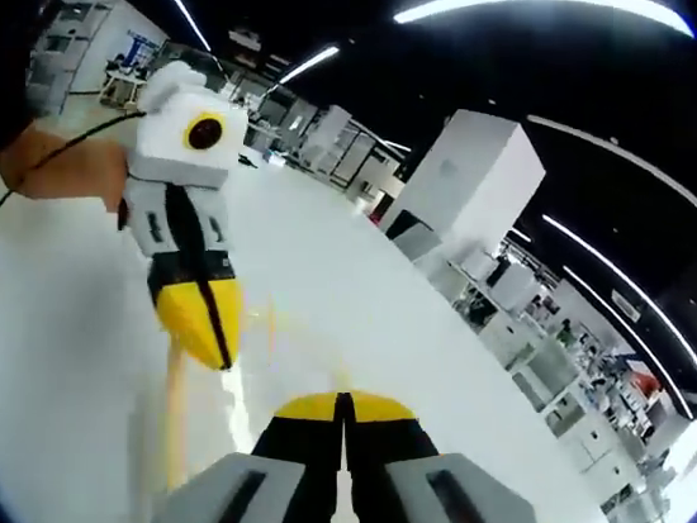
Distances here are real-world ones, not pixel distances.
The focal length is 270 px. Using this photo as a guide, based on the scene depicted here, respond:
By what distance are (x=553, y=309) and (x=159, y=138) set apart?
651.6cm

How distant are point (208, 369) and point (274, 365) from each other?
0.258ft

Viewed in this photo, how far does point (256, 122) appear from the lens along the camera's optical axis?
505.1 cm

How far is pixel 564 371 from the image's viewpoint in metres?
1.326

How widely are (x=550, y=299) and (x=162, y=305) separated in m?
6.524

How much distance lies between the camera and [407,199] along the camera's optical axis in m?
3.413

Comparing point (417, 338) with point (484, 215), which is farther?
point (484, 215)

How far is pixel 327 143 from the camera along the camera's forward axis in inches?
229.04

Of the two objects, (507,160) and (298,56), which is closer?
(507,160)

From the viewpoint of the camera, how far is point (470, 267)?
8.324 feet

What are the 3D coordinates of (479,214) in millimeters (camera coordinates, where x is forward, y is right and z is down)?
(2826, 1525, -561)

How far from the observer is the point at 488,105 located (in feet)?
8.858

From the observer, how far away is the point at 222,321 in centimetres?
12.4

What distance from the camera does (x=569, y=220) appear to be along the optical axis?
351.1 cm

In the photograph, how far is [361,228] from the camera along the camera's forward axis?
1202 millimetres

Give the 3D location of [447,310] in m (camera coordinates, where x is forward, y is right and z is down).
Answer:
(0.878, 0.348, 0.169)

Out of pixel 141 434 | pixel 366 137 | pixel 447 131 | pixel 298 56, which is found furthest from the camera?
pixel 366 137

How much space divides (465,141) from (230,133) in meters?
3.521

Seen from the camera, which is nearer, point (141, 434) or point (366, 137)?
point (141, 434)

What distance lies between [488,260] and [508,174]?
119.2 cm

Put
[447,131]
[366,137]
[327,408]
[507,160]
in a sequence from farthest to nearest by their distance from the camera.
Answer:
[366,137]
[447,131]
[507,160]
[327,408]

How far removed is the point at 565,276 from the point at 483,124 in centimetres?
412.1

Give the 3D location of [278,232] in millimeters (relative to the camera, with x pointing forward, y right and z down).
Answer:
(606, -163, -69)
